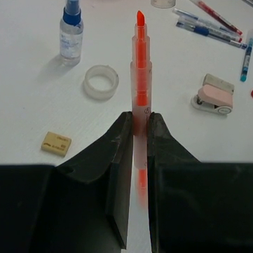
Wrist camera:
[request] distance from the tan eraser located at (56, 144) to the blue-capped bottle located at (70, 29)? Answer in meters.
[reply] ~0.148 m.
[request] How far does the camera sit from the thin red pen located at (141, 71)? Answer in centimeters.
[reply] ~12.5 cm.
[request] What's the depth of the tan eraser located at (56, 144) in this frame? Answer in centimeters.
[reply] ~34.7 cm.
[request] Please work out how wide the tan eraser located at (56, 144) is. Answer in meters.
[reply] ~0.033 m.
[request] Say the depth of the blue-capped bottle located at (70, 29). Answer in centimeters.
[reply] ~35.7 cm.
